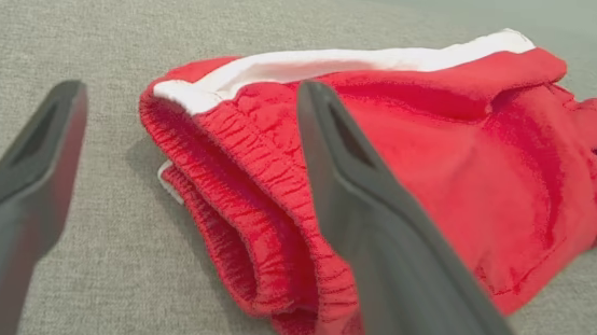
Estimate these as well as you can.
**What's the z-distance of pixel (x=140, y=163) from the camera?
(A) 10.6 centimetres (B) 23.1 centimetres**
B

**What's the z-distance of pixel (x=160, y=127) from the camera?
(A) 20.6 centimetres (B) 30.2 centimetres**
A

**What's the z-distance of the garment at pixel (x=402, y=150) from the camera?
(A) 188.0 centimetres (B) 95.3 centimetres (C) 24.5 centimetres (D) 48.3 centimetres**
C

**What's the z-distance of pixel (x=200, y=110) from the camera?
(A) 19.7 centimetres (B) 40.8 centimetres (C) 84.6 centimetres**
A

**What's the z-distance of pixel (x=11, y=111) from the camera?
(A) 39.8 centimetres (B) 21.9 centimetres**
B

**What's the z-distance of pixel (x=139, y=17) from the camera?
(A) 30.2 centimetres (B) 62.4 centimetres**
A

